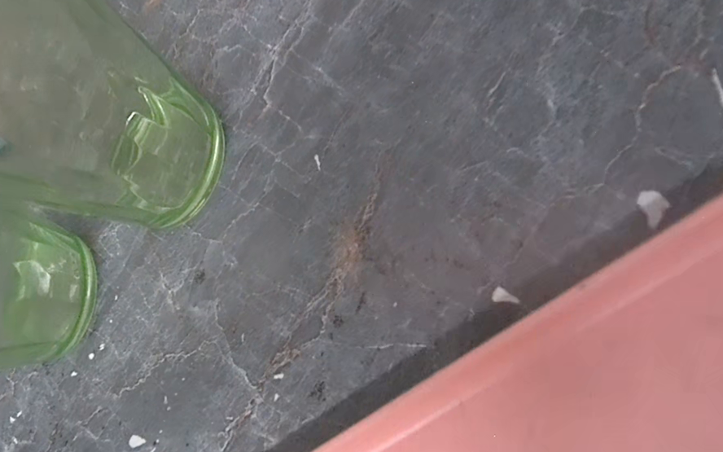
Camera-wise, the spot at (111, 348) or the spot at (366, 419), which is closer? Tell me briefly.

Going with the spot at (366, 419).

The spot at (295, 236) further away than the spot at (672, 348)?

Yes.

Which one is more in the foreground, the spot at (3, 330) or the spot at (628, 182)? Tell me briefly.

The spot at (628, 182) is nearer.

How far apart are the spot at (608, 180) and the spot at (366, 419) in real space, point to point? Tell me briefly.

approx 10.4 cm

